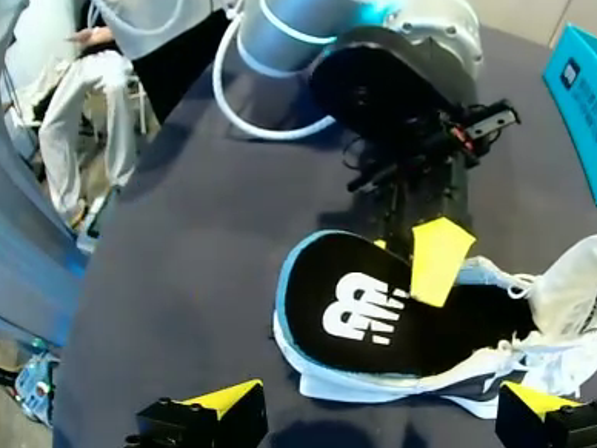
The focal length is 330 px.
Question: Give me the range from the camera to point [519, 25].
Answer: Roughly 115.6 centimeters.

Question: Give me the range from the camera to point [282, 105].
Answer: Roughly 44.5 centimeters.

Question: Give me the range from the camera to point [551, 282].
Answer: Roughly 14.8 centimeters.

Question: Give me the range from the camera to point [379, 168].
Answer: Roughly 21.1 centimeters.

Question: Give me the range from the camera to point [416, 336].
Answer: Roughly 14.7 centimeters.

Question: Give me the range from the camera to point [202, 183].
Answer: Roughly 37.9 centimeters.

